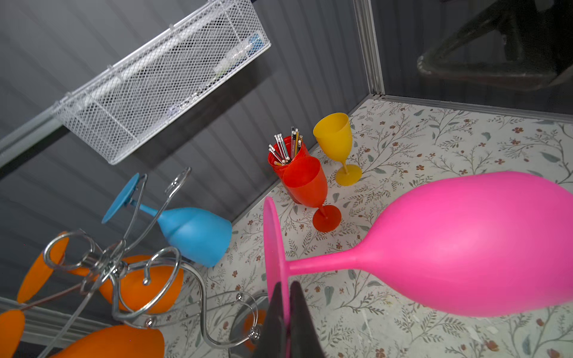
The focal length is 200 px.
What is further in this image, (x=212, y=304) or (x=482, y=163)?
(x=212, y=304)

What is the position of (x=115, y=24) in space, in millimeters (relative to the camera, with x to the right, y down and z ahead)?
(-335, -283, 393)

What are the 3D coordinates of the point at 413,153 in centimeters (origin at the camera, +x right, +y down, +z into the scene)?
(32.7, -6.3, 51.7)

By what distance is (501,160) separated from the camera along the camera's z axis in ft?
1.342

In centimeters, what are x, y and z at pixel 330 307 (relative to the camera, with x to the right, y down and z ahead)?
(8.3, 22.9, 38.4)

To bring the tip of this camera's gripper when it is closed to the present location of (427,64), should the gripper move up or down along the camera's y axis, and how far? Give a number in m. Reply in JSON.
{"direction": "up", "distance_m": 0.138}

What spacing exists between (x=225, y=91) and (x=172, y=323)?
0.590 meters

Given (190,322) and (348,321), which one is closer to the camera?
(348,321)

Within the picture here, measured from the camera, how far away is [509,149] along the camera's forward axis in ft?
1.366

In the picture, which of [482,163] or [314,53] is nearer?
[482,163]

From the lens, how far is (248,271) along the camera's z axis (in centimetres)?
52.3

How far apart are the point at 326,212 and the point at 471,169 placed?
1.054 ft

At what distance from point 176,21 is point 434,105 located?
0.708 m

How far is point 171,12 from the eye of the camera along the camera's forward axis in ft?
1.400

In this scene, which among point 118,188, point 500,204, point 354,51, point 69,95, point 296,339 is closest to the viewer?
point 296,339

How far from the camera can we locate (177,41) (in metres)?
0.410

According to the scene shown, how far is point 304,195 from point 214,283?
0.363 meters

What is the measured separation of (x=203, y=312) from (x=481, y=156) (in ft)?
1.993

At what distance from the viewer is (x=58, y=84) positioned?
1.264 feet

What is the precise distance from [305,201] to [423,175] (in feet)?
0.945

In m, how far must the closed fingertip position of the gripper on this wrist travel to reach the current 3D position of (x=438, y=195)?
0.085

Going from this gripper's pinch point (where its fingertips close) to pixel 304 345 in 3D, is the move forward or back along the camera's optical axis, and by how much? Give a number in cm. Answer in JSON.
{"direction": "back", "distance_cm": 3.3}

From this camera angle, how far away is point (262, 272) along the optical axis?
0.501 metres

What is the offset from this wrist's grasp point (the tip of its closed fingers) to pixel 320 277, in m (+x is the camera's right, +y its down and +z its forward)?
(0.073, 0.144, 0.334)

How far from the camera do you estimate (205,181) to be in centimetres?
60.4

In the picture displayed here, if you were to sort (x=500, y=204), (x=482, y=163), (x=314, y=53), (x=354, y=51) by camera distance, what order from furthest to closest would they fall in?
(x=354, y=51) → (x=314, y=53) → (x=482, y=163) → (x=500, y=204)

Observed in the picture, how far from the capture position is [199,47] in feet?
1.364
